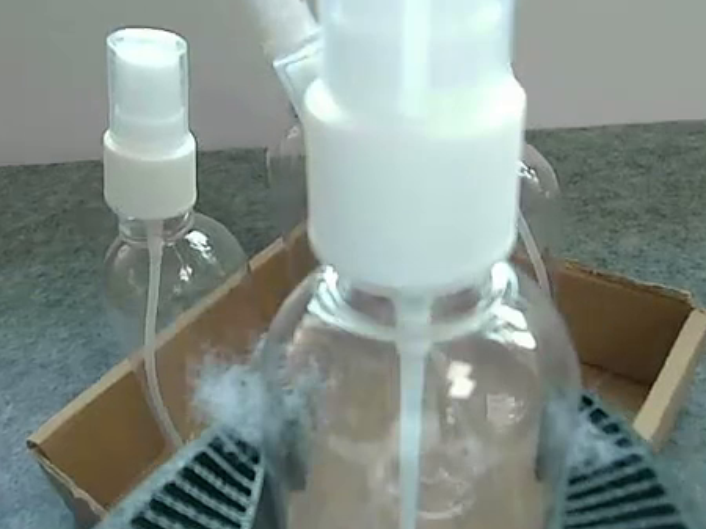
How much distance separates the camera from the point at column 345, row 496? The depth is 8.2 centimetres.
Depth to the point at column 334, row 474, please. Approximately 8.2 centimetres.
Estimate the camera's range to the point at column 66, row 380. Its depth is about 29.0 centimetres.
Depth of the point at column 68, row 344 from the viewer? Close to 30.9 centimetres.
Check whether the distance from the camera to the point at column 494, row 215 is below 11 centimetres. yep
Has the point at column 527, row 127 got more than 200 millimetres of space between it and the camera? yep
